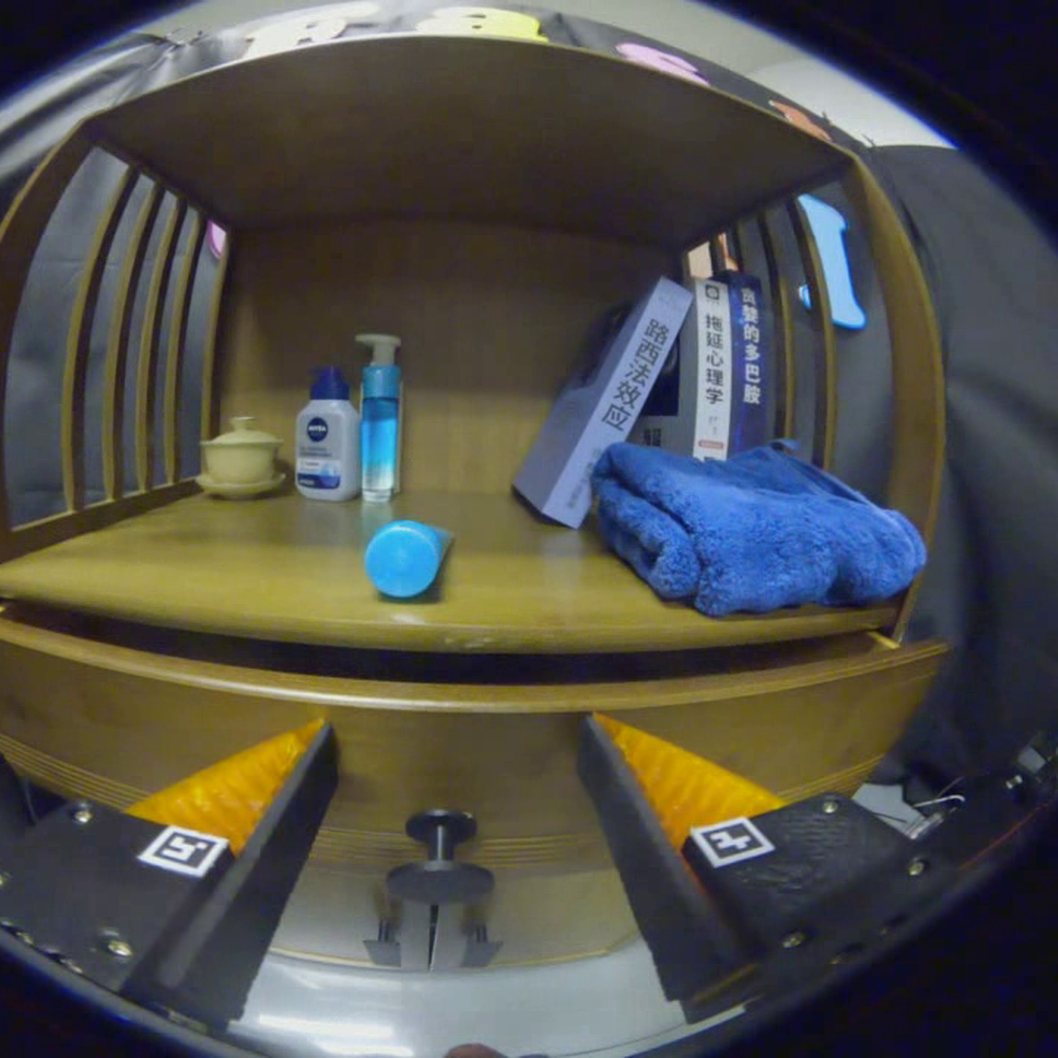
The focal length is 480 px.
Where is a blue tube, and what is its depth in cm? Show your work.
Location: (406, 557)
Edge pixels: (367, 550), (440, 571)
Apparent size = sqrt((440 - 367)**2 + (571 - 550)**2) = 76 px
Actual size ~ 3.2 cm
Distance = focal length * actual size / apparent size = 480 * 3.2 / 76 = 20.2 cm
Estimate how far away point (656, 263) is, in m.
0.456
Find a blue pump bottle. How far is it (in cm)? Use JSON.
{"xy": [379, 415], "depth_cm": 43.0}
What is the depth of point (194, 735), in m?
0.142
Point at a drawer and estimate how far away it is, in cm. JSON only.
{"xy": [448, 735], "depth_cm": 14.4}
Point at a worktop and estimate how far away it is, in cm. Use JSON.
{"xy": [272, 566], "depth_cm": 24.2}
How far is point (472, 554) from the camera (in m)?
0.283
